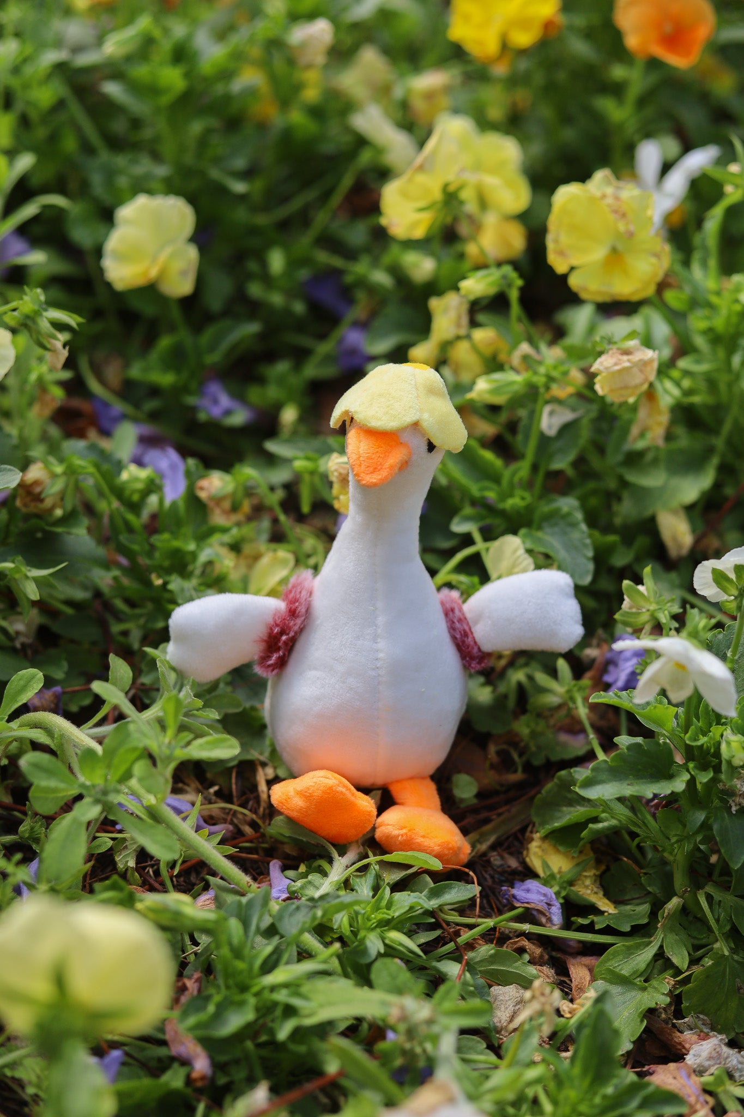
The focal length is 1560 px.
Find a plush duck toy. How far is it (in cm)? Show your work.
Pixel: (376, 632)
Edges: (343, 840), (419, 364)
Apparent size = sqrt((419 - 343)**2 + (840 - 364)**2) = 482 px
Physical size ~ 16.8 cm
Distance from the camera = focal length * physical size / apparent size = 1560 * 16.8 / 482 = 54.4 cm
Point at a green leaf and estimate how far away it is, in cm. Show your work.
Pixel: (635, 772)
Edges: (578, 782), (681, 764)
Apparent size = sqrt((681 - 578)**2 + (782 - 764)**2) = 105 px
Physical size ~ 3.5 cm
Distance from the camera = focal length * physical size / apparent size = 1560 * 3.5 / 105 = 52.0 cm
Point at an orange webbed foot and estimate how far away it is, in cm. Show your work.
Pixel: (326, 805)
Edges: (273, 786), (374, 823)
Apparent size = sqrt((374 - 273)**2 + (823 - 786)**2) = 108 px
Physical size ~ 3.7 cm
Distance from the camera = focal length * physical size / apparent size = 1560 * 3.7 / 108 = 53.4 cm
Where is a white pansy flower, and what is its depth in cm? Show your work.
Pixel: (684, 673)
Edges: (614, 644), (735, 694)
Apparent size = sqrt((735 - 614)**2 + (694 - 644)**2) = 131 px
Physical size ~ 4.0 cm
Distance from the camera = focal length * physical size / apparent size = 1560 * 4.0 / 131 = 47.6 cm
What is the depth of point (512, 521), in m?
0.637
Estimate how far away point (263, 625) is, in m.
0.550
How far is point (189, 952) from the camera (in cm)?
51.0
